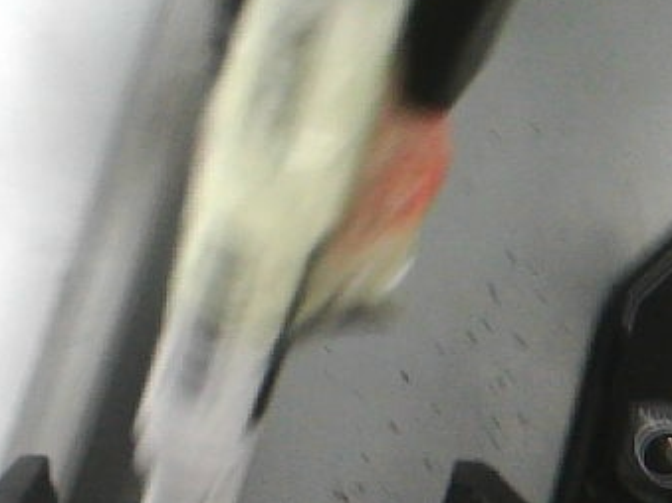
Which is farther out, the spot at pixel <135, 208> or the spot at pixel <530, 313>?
spot at pixel <530, 313>

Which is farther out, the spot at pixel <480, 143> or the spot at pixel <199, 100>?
spot at pixel <480, 143>

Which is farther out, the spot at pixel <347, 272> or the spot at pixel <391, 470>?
spot at pixel <391, 470>

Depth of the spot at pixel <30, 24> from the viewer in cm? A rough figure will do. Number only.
25

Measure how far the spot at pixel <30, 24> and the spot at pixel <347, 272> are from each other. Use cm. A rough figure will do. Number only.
17

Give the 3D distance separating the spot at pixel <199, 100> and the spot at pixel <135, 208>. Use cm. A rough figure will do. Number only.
4

